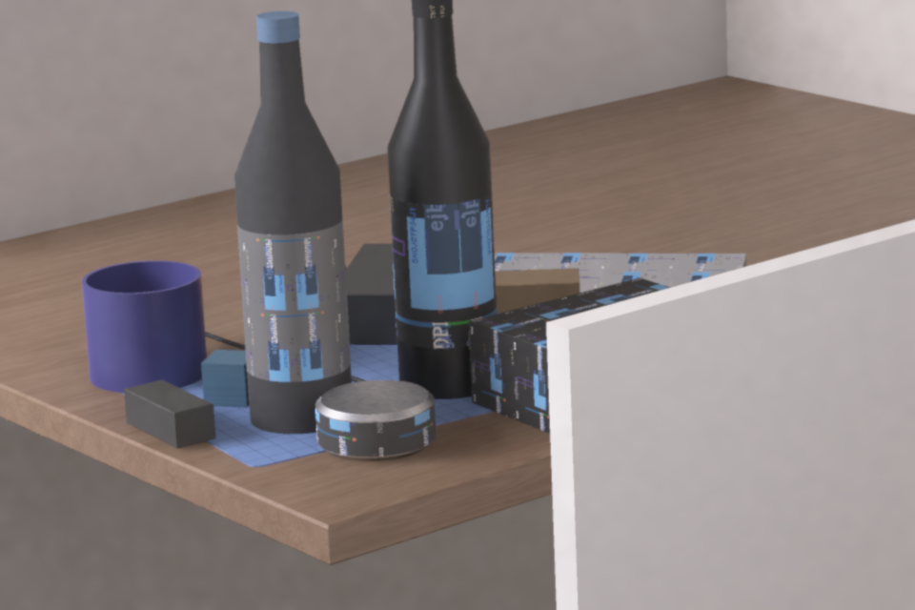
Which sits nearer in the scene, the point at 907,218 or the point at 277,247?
the point at 277,247

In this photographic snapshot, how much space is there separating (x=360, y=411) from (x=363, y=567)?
3.221 feet

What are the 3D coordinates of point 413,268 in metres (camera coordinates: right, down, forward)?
(-0.033, -0.027, 2.274)

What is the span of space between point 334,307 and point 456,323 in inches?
4.18

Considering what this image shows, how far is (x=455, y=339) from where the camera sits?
2.282 meters

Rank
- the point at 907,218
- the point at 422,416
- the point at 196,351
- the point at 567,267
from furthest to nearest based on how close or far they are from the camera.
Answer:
1. the point at 907,218
2. the point at 567,267
3. the point at 196,351
4. the point at 422,416

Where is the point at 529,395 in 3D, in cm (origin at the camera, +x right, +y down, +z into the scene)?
(5.2, 6.5, 222.1)

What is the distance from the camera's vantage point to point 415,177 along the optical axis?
2.251 meters

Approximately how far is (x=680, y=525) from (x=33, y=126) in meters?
1.084

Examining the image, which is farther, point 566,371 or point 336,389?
point 336,389

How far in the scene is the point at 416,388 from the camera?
87.07 inches

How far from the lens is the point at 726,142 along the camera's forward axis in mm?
3024

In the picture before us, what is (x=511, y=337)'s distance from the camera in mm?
2225

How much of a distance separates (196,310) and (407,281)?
0.178m

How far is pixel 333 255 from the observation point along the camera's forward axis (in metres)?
2.211

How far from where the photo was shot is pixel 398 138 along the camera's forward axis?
2.259m

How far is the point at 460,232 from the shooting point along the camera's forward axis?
7.417 feet
